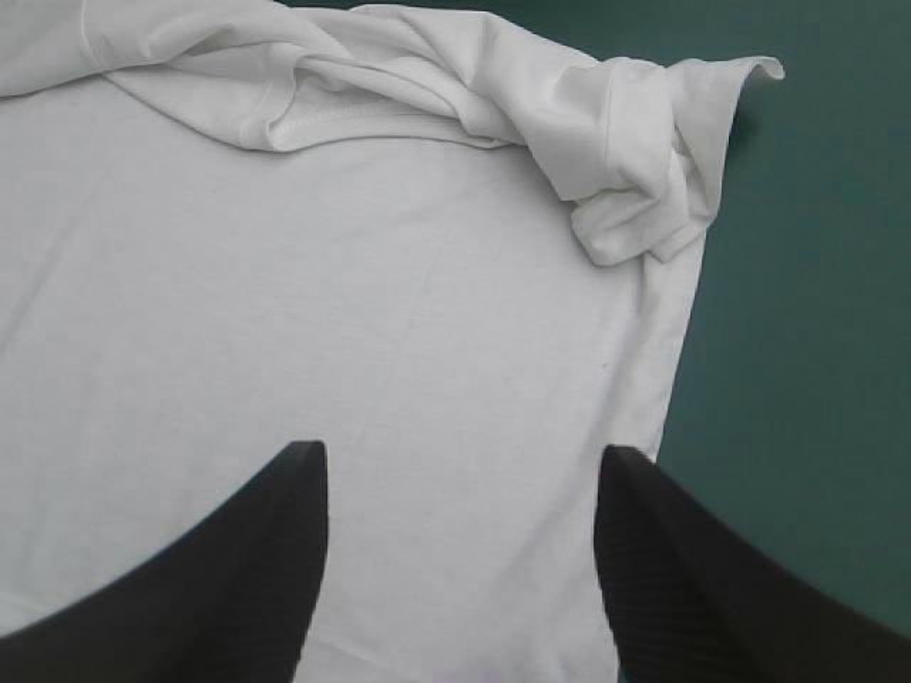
> fingers to the collar located at 357,120 how far
0.396 m.
